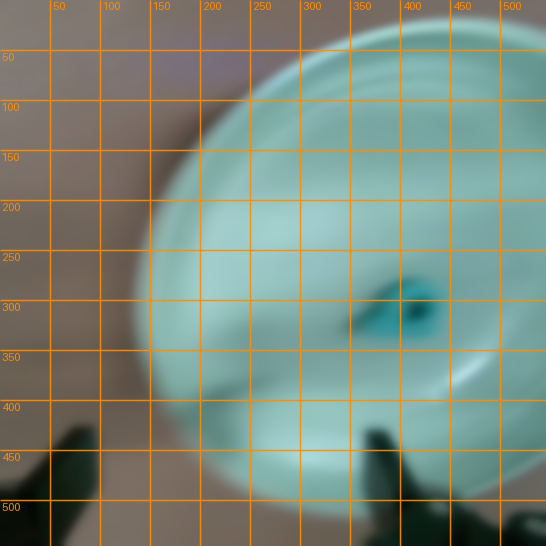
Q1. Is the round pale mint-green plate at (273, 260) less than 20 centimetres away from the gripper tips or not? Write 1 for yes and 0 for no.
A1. 1

